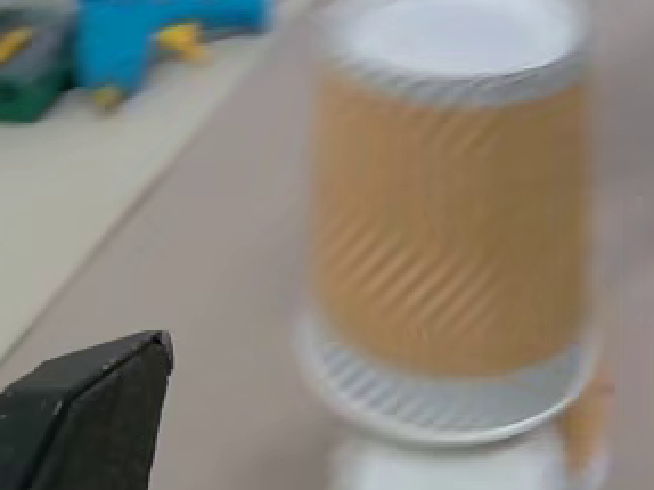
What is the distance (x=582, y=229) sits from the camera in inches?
6.86

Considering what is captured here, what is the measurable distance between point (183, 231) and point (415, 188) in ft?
0.855

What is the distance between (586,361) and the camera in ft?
0.641

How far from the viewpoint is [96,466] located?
0.080m

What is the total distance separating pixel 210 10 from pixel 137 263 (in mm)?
205

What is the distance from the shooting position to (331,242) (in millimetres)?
176

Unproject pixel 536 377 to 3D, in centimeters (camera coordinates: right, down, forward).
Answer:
(4.3, 2.7, 18.1)

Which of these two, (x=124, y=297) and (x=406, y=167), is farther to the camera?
(x=124, y=297)

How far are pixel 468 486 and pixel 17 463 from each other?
0.125m

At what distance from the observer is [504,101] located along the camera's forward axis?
149 mm

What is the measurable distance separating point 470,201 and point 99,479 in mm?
94

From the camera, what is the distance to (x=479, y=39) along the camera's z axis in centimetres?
15.6

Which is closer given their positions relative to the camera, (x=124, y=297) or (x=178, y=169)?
(x=124, y=297)

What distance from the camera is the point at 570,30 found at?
157 mm

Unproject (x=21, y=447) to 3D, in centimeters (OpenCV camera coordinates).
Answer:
(-2.4, 1.6, 7.2)

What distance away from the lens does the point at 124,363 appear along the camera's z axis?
90 mm

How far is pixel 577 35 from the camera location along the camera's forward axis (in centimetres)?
15.6

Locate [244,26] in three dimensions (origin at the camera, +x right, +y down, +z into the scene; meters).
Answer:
(-0.047, -0.129, 0.547)

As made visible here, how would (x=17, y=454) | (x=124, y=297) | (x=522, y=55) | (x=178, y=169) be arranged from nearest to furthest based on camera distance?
(x=17, y=454) → (x=522, y=55) → (x=124, y=297) → (x=178, y=169)

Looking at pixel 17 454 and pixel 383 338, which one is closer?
pixel 17 454

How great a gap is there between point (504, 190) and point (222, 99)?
1.163ft

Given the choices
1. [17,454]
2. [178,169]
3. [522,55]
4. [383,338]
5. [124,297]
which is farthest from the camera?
[178,169]
